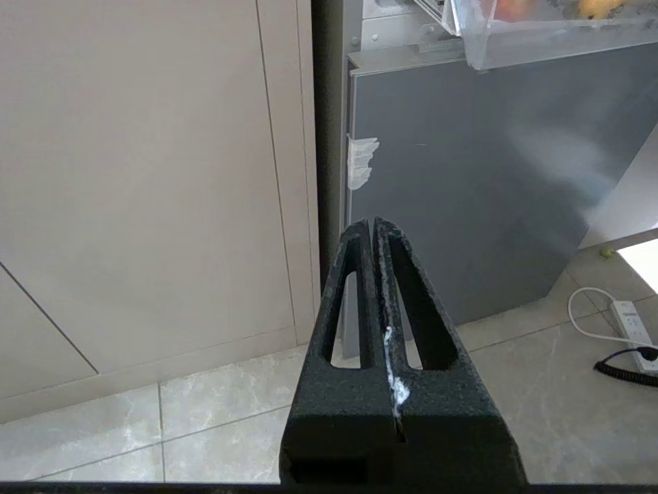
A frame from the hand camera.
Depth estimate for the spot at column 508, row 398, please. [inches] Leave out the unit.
42.0
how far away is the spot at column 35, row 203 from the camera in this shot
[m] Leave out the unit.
0.625
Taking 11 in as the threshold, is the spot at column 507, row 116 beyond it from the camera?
Yes
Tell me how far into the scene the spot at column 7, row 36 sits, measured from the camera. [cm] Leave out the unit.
47.6
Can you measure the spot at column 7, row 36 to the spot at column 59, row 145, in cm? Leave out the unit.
13.9
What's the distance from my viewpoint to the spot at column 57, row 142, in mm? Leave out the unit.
573
